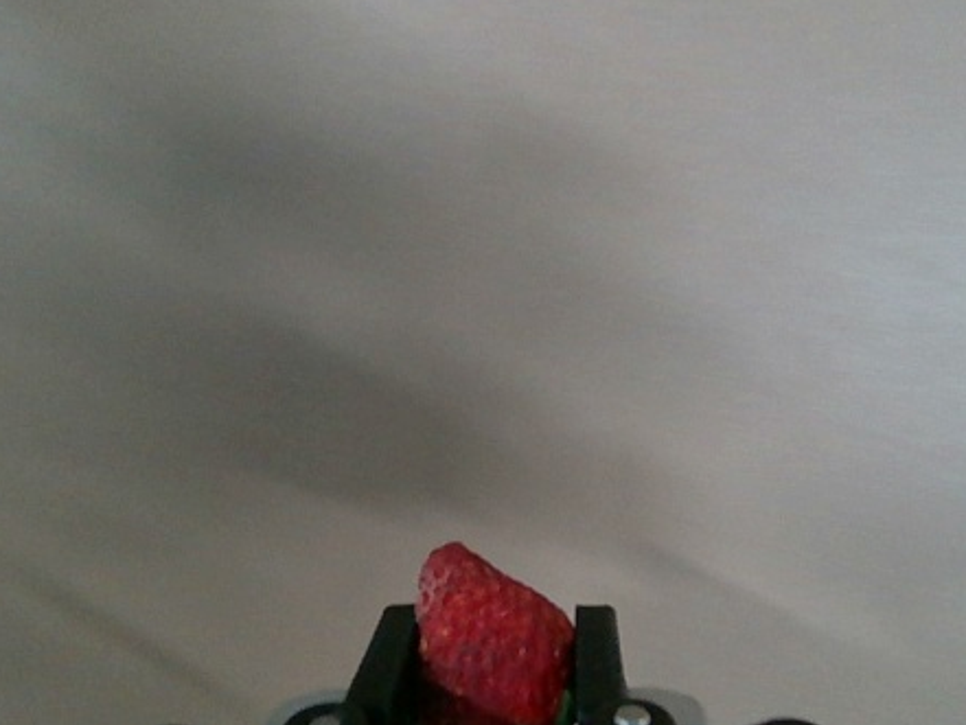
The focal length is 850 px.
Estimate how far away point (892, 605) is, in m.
0.22
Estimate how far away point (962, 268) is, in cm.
20.7
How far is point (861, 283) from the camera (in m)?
0.21
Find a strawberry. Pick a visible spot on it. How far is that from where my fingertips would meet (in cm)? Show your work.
Where the fingertips would meet: at (499, 651), depth ≈ 16.4 cm
Strawberry: at (493, 640), depth ≈ 13.3 cm
Ahead = object depth - fingertip depth = 13.3 - 16.4 = -3.1 cm
Right of the fingertips ≈ 0.1 cm
Down from the fingertips ≈ -1.3 cm
Total distance = √(ahead² + right² + down²) = √((-3.1)² + 0.1² + (-1.3)²) = 3.4 cm
